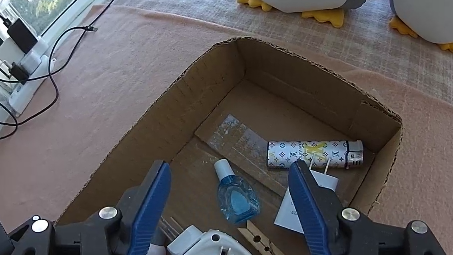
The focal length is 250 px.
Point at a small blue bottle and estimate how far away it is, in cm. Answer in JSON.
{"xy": [238, 195], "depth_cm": 18.4}
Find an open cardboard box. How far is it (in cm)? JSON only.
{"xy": [156, 127], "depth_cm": 20.2}
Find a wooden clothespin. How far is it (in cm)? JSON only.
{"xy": [268, 247], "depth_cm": 16.8}
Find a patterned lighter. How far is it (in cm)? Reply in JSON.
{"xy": [312, 153], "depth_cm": 18.8}
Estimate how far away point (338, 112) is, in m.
0.190
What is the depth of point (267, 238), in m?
0.173
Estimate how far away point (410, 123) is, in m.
0.192
